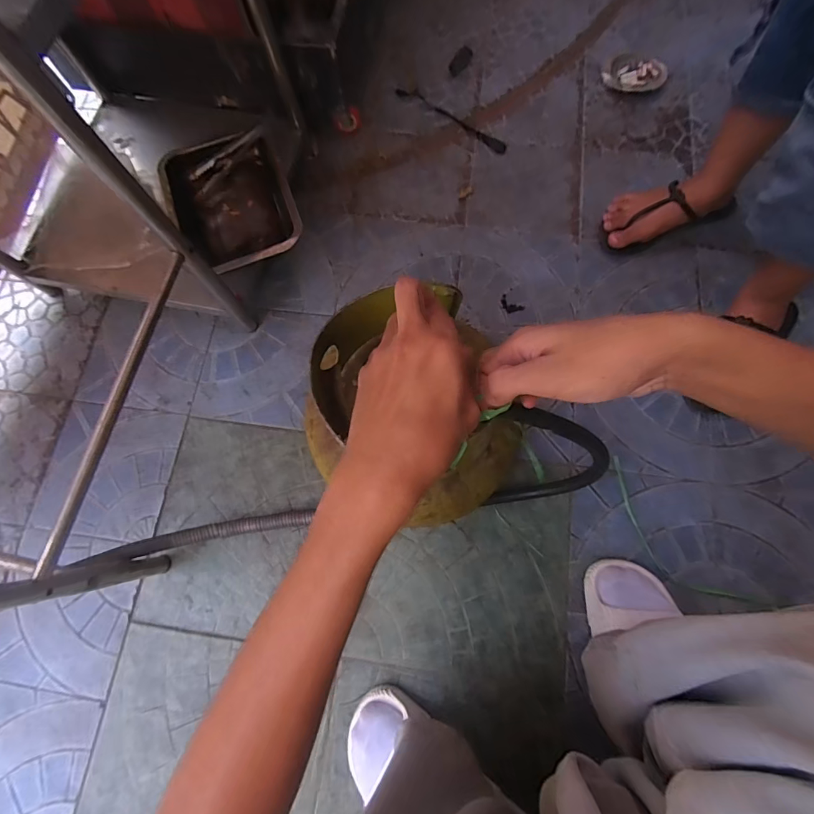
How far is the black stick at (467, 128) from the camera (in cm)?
77.9
